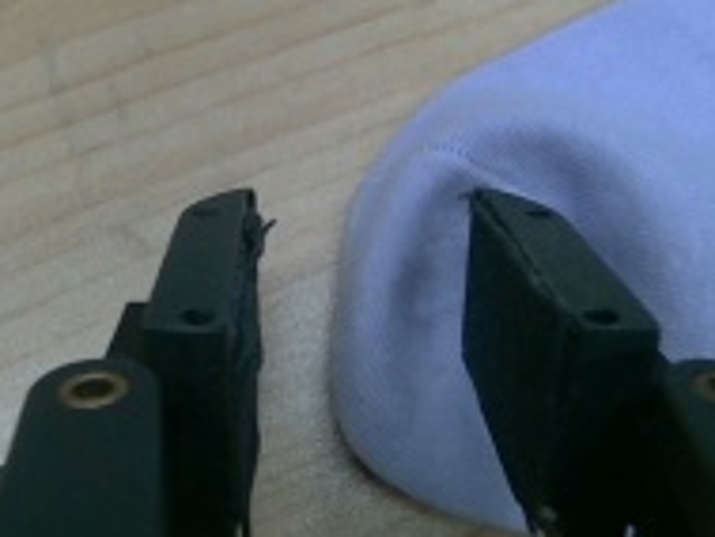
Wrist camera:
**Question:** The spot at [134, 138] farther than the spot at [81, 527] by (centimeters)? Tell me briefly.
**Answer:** Approximately 7.2 cm.

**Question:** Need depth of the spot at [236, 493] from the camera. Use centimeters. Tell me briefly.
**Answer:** 7.8 cm.

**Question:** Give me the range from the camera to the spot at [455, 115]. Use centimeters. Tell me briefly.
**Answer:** 12.3 cm or so.

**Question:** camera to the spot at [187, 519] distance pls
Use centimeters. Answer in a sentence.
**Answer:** I'd estimate 7.8 cm.

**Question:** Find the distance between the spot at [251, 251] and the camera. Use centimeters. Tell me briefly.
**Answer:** About 9.4 cm.

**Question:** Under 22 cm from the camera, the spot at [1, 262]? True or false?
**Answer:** True

